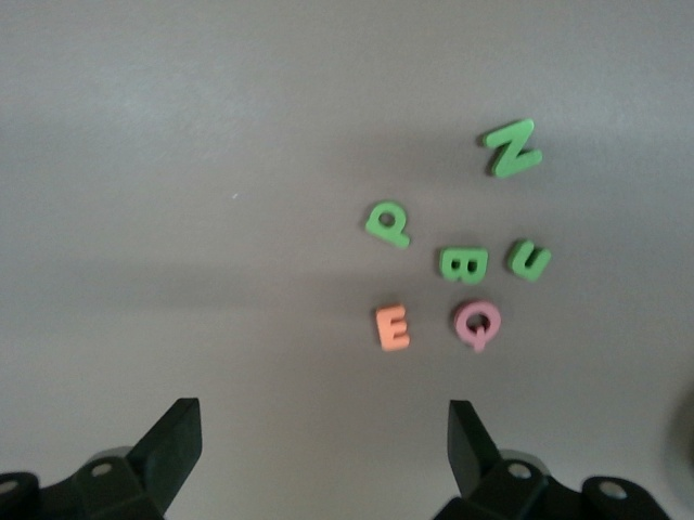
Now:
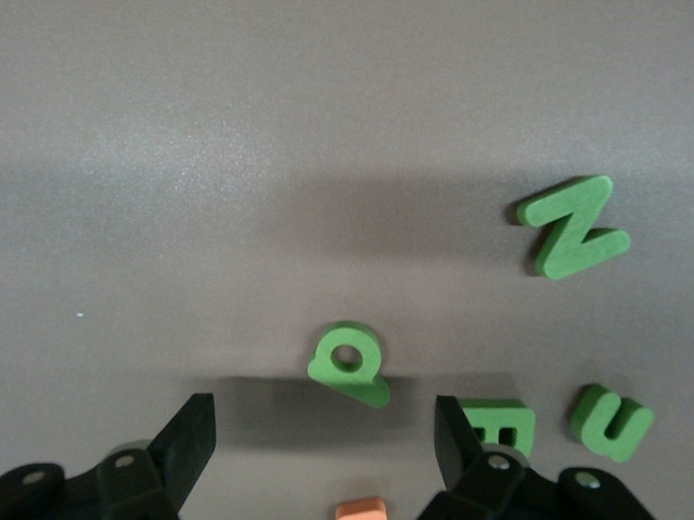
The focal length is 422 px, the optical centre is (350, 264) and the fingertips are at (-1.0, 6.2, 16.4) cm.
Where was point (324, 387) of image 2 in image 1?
[373, 237]
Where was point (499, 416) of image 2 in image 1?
[468, 254]
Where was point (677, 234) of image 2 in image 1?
[570, 152]
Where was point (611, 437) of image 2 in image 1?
[527, 266]
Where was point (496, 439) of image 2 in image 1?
[466, 268]
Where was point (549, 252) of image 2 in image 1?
[498, 163]
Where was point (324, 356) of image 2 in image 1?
[374, 219]
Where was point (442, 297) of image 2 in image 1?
[440, 188]
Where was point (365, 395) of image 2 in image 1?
[396, 242]
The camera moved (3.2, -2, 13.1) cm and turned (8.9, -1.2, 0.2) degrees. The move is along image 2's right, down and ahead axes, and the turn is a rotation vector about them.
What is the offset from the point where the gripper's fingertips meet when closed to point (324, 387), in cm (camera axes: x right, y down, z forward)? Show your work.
Match in image 1: (373, 237)
Lens distortion: small
Corrected for the turn = (373, 237) rotated by (-8.9, 1.2, -0.2) degrees = (382, 303)
Parallax in y = 303 - 387 = -84 px
Pixels from centre = 303 - 264 = 39 px
Depth = (focal length * move down - pixels from centre * move ahead) / parallax = (422 * (-2) - 39 * 13.1) / (-84) = (-844 - 510.9) / (-84) = -1354.9 / (-84) = 16.1 cm
Right of the camera = (x - centre x) * depth / focal length = (324 - 350) * 16.1 / 422 = -1.0 cm
Down from the camera = (y - centre y) * depth / focal length = (387 - 264) * 16.1 / 422 = 4.7 cm
Offset = (right, down, depth) - fingertips = (-1.0, 4.7, 16.1) - (-1.0, 6.2, 16.4) = (0.0, -1.5, -0.3) cm
Would closing now pinch that exact spot? maybe
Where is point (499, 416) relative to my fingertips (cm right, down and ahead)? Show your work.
Match in image 1: (468, 254)
Lens distortion: small
Corrected for the turn = (468, 254) rotated by (-8.9, 1.2, -0.2) degrees = (479, 320)
Parallax in y = 320 - 416 = -96 px
Pixels from centre = 320 - 264 = 56 px
Depth = (focal length * move down - pixels from centre * move ahead) / parallax = (422 * (-2) - 56 * 13.1) / (-96) = (-844 - 733.6) / (-96) = -1577.6 / (-96) = 16.4 cm
Right of the camera = (x - centre x) * depth / focal length = (499 - 350) * 16.4 / 422 = 5.8 cm
Down from the camera = (y - centre y) * depth / focal length = (416 - 264) * 16.4 / 422 = 5.9 cm
Offset = (right, down, depth) - fingertips = (5.8, 5.9, 16.4) - (-1.0, 6.2, 16.4) = (6.8, -0.3, 0.0) cm
Would closing now pinch that exact spot? no
